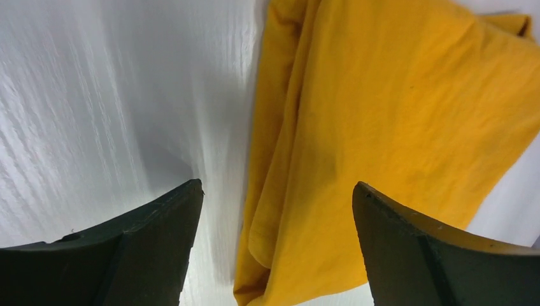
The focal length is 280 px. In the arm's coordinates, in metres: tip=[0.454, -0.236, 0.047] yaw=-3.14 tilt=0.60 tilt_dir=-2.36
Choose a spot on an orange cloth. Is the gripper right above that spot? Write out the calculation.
Orange cloth: at (398, 98)
Where the gripper would land: (269, 182)
Gap right in the image: about 0.082 m
Gap up in the image: about 0.041 m
Image right, in the arm's axes = (cos(yaw), sin(yaw)) = (cos(-3.14), sin(-3.14)) = (-1.000, -0.002)
Image up, in the arm's axes = (-sin(yaw), cos(yaw)) = (0.002, -1.000)
Move = gap right * image right + gap up * image up = 0.082 * (-1.000, -0.002) + 0.041 * (0.002, -1.000) = (-0.082, -0.041) m
New position = tip + move = (0.454, -0.236) + (-0.082, -0.041) = (0.372, -0.277) m
Length of the move = sqrt((-0.082)^2 + (-0.041)^2) = 0.092 m
Lined up (within 0.02 m)? 0.092 >= 0.02, so no
